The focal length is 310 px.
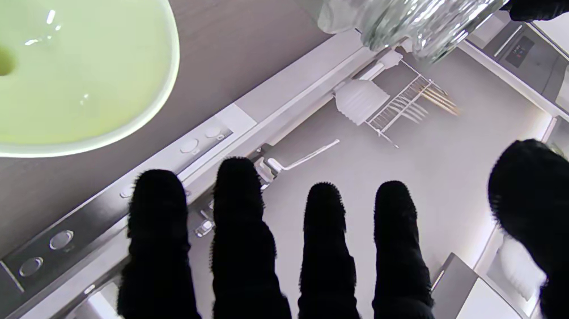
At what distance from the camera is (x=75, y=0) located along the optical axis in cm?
16.1

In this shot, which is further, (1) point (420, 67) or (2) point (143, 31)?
(1) point (420, 67)

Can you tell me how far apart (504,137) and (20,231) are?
2.668 ft

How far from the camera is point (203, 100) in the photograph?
459 millimetres

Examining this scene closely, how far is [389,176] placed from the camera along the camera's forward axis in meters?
0.519

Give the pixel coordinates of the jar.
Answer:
(417,7)

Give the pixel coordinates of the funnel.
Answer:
[44, 57]

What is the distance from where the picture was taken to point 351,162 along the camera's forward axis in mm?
520

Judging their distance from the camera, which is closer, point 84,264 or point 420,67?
point 84,264

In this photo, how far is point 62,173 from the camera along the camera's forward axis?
1.141 feet

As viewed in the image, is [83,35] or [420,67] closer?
[83,35]

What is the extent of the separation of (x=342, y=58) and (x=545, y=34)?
2.214ft

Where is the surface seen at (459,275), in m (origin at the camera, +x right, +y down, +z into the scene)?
(0.278, 0.185, 0.463)

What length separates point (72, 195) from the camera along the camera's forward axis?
0.400 meters

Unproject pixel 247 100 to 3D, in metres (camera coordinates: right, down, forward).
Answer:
(-0.061, -0.101, 0.547)

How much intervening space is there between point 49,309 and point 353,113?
51.8 centimetres

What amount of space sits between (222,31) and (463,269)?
490 millimetres

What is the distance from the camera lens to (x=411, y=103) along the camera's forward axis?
599 mm

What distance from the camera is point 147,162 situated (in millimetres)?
476
